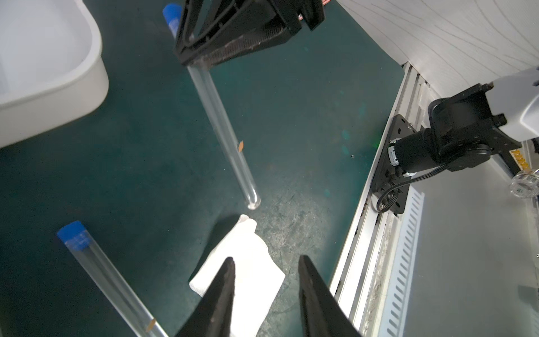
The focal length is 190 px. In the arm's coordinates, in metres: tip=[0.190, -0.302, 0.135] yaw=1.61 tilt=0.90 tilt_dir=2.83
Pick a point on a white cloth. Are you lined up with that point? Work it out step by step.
White cloth: pixel (259, 276)
Going straight down, the gripper lands at: (221, 253)
Gap right in the picture ≈ 0.043 m
Gap up in the picture ≈ -0.024 m
Picture right, in the arm's axes = (cos(yaw), sin(yaw)) = (cos(1.61), sin(1.61)) = (-0.039, 0.999)
Picture up, in the arm's axes = (-sin(yaw), cos(yaw)) = (-0.999, -0.039)
Move = gap right × picture right + gap up × picture up = 0.043 × (-0.039, 0.999) + (-0.024) × (-0.999, -0.039) = (0.022, 0.044) m
Goal = tip + move = (0.190, -0.302) + (0.022, 0.044) = (0.212, -0.258) m
Length of the move = √(0.022² + 0.044²) = 0.049 m
Lined up (within 0.02 m)? 0.049 ≥ 0.02, so no
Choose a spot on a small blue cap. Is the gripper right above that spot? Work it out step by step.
Small blue cap: pixel (169, 11)
Going straight down, the gripper lands at: (221, 253)
Gap right in the picture ≈ -0.071 m
Gap up in the picture ≈ 0.162 m
Picture right, in the arm's axes = (cos(yaw), sin(yaw)) = (cos(1.61), sin(1.61)) = (-0.039, 0.999)
Picture up, in the arm's axes = (-sin(yaw), cos(yaw)) = (-0.999, -0.039)
Move = gap right × picture right + gap up × picture up = -0.071 × (-0.039, 0.999) + 0.162 × (-0.999, -0.039) = (-0.159, -0.077) m
Goal = tip + move = (0.190, -0.302) + (-0.159, -0.077) = (0.031, -0.379) m
Length of the move = √((-0.159)² + (-0.077)²) = 0.177 m
Lined up (within 0.02 m)? 0.177 ≥ 0.02, so no
